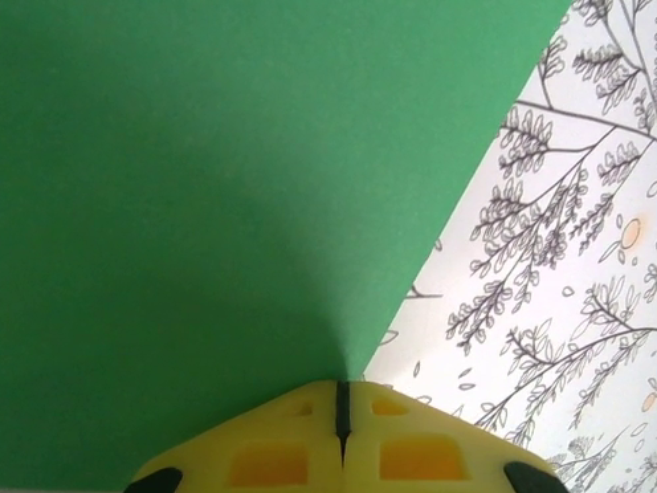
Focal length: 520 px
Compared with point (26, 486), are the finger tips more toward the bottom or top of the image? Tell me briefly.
The finger tips are nearer the top of the image than point (26, 486).
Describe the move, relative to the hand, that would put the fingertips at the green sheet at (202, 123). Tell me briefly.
It's 1.8 centimeters left, 5.4 centimeters up and 0.5 centimeters back.
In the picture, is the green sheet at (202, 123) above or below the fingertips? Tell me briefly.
The green sheet at (202, 123) appears above the fingertips in the picture.
